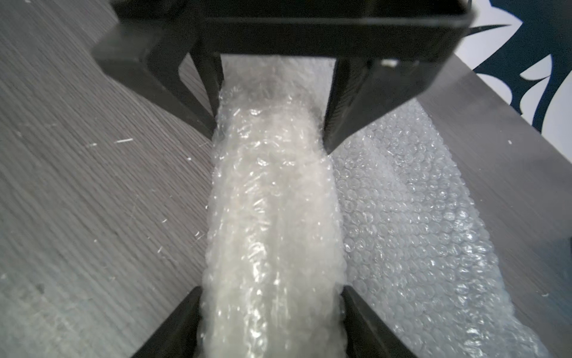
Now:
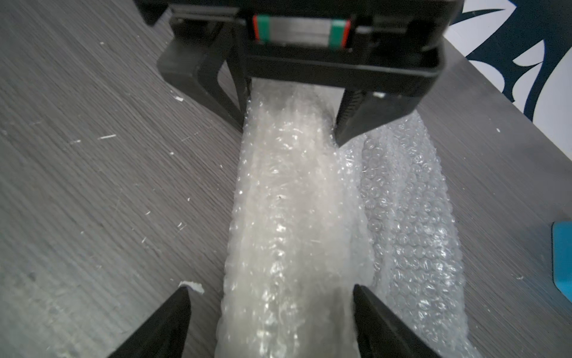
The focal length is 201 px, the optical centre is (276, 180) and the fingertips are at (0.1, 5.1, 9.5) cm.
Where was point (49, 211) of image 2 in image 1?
[61, 217]
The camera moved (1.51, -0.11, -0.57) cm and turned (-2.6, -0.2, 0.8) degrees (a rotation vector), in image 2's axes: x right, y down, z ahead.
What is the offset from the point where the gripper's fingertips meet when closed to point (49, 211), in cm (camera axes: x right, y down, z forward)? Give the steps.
In image 1: (61, 217)
Lens distortion: small
Without the rotation = (61, 217) rotated by (2.6, 0.2, -0.8) degrees = (65, 210)
Disparity in x = 65 - 49 = 16 px
Pixels from centre = 65 - 276 = -211 px
Depth = (focal length * move right - pixels from centre * move ahead) / disparity = (201 * 1.51 - (-211) * (-0.57)) / 16 = (303.51 - 120.27) / 16 = 183.24 / 16 = 11.5 cm
Right of the camera: about -13.1 cm
Down from the camera: about 1.6 cm
Offset = (right, down, depth) - fingertips = (-13.1, 1.6, 11.5) - (0.1, 5.1, 9.5) = (-13.2, -3.5, 2.0) cm
If I closed now, would that point be between the fingertips? no
